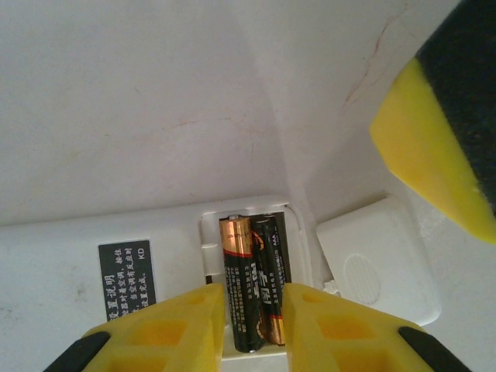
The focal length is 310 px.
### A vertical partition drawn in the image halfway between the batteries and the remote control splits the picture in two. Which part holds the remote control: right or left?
left

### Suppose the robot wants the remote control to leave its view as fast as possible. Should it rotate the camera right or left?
right

